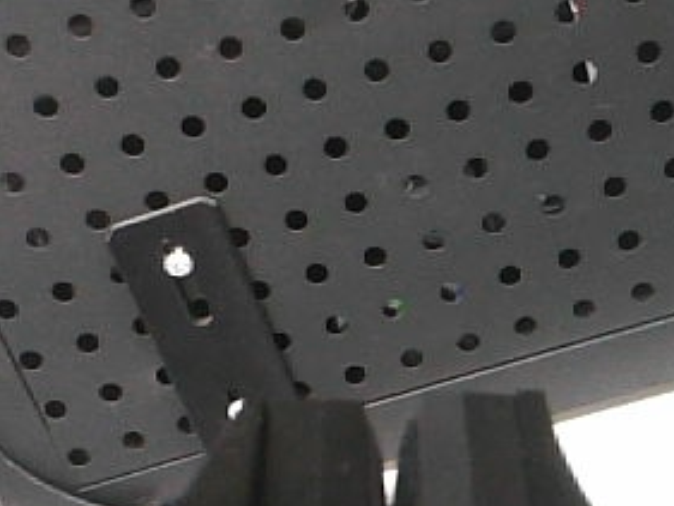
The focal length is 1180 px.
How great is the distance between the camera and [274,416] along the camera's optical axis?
10.9cm

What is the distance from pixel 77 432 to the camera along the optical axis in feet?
1.064

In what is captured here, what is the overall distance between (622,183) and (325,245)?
76mm

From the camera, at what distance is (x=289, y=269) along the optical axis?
30.1 centimetres

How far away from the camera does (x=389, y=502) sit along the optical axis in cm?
10.3

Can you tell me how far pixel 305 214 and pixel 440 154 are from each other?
3.7 centimetres

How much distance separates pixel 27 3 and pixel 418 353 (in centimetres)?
13.3

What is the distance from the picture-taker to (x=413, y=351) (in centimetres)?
31.6

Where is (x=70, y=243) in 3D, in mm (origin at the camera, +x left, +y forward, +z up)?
(67, 300, 3)

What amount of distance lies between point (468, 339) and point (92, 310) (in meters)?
0.098

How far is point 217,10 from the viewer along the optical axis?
0.272 meters

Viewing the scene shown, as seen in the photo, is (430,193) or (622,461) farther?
(622,461)

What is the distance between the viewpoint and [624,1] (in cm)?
26.8

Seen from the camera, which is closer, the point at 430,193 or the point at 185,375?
the point at 430,193

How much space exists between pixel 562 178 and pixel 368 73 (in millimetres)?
54

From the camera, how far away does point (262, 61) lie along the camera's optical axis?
0.277m

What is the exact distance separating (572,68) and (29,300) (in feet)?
0.487

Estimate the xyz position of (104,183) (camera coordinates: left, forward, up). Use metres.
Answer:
(0.057, 0.292, 0.017)

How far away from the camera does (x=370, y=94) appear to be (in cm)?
27.9

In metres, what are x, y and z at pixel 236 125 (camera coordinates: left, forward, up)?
(0.024, 0.284, 0.031)
